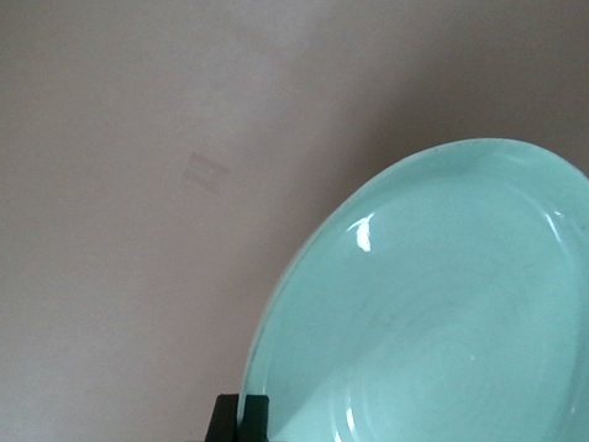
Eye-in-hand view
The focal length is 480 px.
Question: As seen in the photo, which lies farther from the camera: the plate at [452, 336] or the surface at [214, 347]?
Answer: the surface at [214, 347]

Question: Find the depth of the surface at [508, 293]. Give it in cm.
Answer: 18.7 centimetres

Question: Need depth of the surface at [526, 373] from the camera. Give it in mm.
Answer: 199 millimetres

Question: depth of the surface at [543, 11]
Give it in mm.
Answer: 289 millimetres

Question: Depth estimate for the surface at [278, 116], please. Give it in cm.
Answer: 32.3 centimetres

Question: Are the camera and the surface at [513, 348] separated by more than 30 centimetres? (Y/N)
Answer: N

